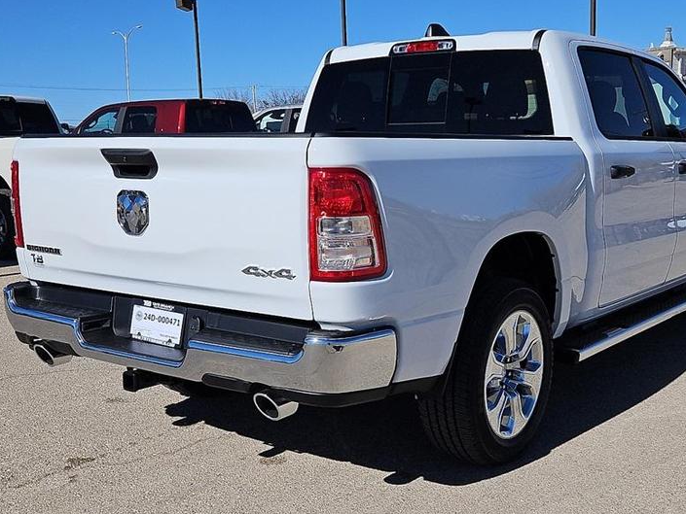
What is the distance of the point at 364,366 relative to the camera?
3103 millimetres

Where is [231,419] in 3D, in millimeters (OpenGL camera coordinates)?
(-596, -866, -4619)

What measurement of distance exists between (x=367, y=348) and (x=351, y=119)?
8.30 feet

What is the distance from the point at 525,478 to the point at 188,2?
23.0m

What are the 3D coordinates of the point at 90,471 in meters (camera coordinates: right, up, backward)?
(-1.14, -0.97, -3.93)

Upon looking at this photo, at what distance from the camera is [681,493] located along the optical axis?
3.59 metres

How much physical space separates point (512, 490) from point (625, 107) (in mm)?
2485

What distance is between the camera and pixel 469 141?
11.7 ft

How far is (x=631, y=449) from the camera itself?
4074 mm

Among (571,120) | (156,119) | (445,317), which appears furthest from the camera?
(156,119)

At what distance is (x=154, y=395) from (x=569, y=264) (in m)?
2.48

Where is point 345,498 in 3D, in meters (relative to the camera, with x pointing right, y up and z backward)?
(0.01, -1.01, -3.60)

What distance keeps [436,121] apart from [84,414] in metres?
2.54

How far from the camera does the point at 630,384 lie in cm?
510

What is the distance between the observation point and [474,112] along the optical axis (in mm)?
4786

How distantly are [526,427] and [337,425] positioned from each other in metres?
1.00

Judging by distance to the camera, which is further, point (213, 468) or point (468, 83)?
point (468, 83)

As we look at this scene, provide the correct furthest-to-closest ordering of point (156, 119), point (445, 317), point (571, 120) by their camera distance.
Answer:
point (156, 119) > point (571, 120) > point (445, 317)

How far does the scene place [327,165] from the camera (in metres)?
3.01

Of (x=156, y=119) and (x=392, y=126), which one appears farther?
(x=156, y=119)

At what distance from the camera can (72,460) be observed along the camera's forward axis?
13.4 feet

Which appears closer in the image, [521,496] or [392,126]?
[521,496]

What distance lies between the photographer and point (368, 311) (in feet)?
10.1
